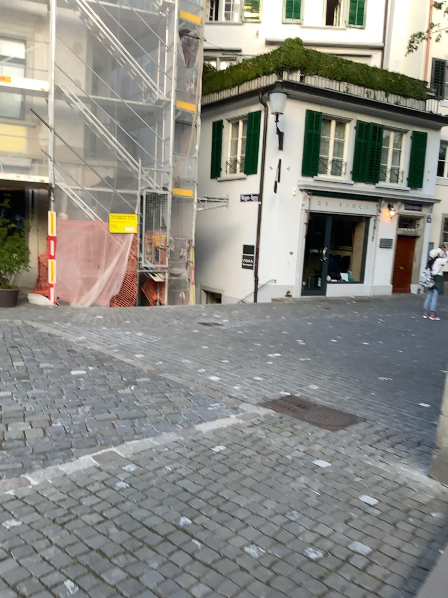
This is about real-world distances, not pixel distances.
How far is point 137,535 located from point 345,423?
238cm

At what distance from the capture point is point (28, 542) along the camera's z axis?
2.48 meters

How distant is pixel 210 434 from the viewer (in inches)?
161

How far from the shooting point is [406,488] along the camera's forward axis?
3.28 meters

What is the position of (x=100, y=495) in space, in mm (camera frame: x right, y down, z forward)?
(-740, 1222, 3010)

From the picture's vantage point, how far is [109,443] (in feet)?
12.4

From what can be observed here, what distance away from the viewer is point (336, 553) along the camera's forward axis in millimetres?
2508

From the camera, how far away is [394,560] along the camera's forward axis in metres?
2.47

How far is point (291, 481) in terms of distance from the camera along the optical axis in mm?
3316

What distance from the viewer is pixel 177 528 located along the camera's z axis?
2697 millimetres

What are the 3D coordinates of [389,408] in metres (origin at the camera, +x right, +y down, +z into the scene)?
(1.59, 1.11, 4.78)

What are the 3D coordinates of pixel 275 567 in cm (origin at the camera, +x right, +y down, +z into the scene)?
(25, 131, 237)

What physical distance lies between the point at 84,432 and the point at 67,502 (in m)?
1.09

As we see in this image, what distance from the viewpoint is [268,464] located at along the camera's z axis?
3.56m
